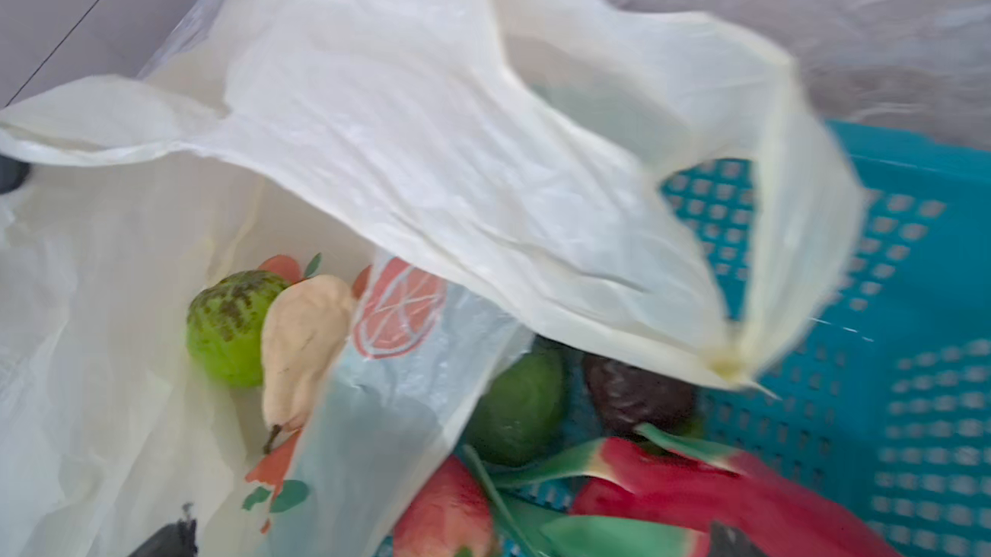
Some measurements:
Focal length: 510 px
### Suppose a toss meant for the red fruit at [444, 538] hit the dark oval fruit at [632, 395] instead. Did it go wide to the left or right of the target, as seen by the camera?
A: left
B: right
B

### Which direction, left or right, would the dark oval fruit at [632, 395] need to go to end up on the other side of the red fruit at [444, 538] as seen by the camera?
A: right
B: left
B

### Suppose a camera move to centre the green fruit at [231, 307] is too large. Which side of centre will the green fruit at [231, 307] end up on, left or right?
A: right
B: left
A

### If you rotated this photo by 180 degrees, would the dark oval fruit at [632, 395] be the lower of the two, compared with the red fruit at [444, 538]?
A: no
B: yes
B

